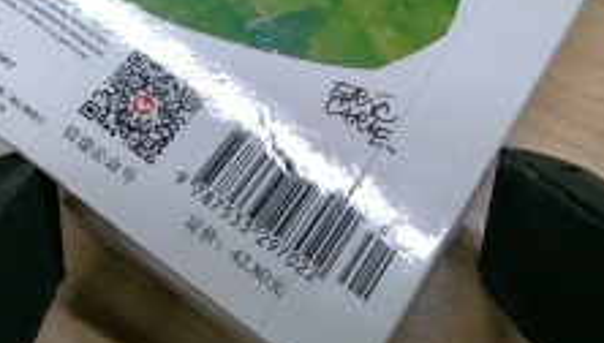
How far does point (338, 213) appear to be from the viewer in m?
0.09

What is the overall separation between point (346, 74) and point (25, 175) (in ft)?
0.18

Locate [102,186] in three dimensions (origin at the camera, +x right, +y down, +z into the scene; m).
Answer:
(-0.029, 0.002, 0.084)

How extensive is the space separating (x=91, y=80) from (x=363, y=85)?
1.78 inches

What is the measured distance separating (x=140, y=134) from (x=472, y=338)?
0.06m

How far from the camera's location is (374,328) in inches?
3.55

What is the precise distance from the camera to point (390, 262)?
0.306 feet

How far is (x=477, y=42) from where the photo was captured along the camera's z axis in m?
0.11

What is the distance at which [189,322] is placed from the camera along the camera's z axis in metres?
0.10

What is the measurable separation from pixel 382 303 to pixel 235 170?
0.03 m

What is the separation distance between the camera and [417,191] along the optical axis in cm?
9.7

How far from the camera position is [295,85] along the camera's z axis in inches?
3.87

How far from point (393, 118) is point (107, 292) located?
58mm

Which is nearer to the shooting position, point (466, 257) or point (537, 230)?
point (537, 230)

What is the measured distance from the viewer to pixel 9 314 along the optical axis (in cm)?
6.8

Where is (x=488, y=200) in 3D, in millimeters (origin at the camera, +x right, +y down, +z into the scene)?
(34, 5, 114)

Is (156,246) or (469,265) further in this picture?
(469,265)

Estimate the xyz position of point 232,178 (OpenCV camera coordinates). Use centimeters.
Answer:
(-1.0, 0.1, 8.4)

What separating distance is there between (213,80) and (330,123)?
0.02 metres

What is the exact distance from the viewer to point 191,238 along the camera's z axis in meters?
0.09

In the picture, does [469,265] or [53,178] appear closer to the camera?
[53,178]
